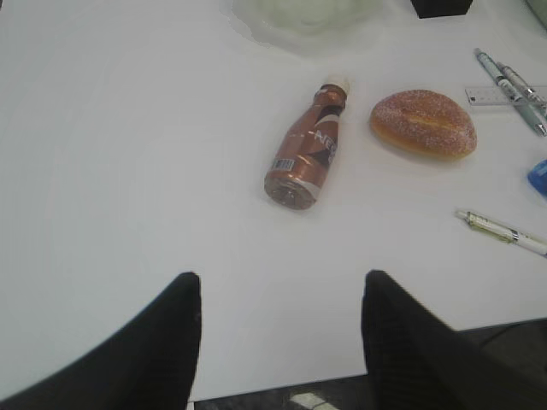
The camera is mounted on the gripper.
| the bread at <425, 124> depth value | 0.442m |
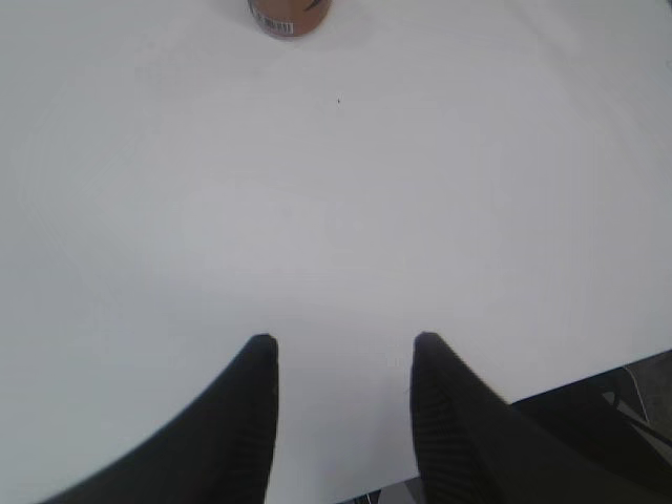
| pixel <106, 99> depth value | 0.344m |
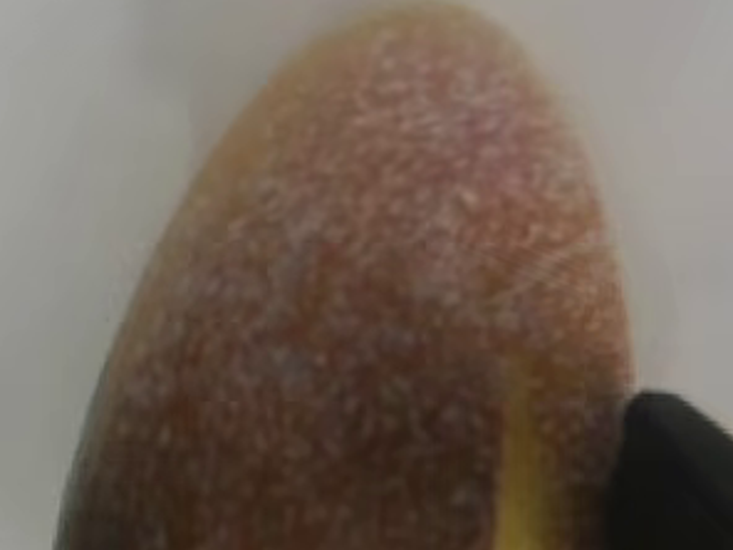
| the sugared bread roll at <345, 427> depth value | 0.111m |
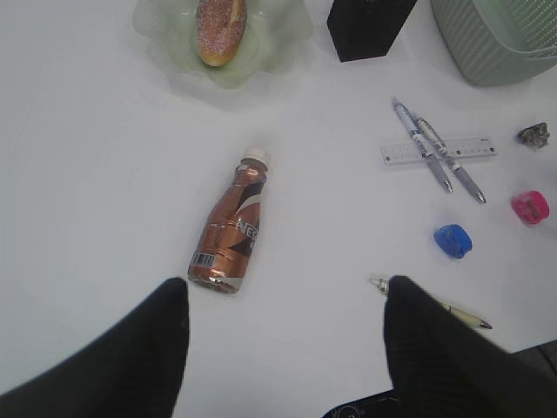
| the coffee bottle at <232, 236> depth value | 0.438m |
